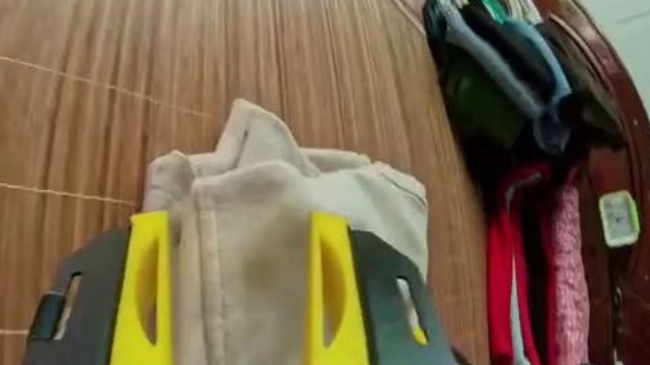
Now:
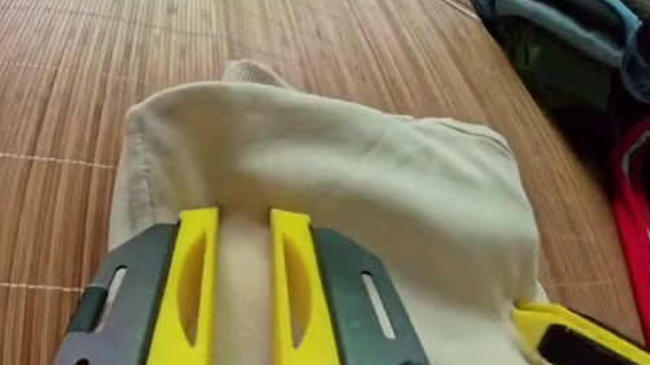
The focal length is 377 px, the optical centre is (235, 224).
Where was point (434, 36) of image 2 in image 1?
[384, 49]
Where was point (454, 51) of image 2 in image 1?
[398, 71]
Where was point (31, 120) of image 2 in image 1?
[45, 140]
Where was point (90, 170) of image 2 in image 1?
[106, 204]
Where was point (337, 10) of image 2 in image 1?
[315, 19]
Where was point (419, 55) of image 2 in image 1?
[370, 76]
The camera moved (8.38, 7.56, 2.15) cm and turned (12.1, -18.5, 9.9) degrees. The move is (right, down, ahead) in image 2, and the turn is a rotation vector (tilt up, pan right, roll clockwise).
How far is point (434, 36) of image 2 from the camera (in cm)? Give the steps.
Same point in image 1: (384, 49)
Lens distortion: too large to triangulate
Depth ≈ 55.2 cm
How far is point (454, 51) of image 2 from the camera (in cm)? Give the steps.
Same point in image 1: (398, 71)
Lens distortion: too large to triangulate
Depth ≈ 56.1 cm
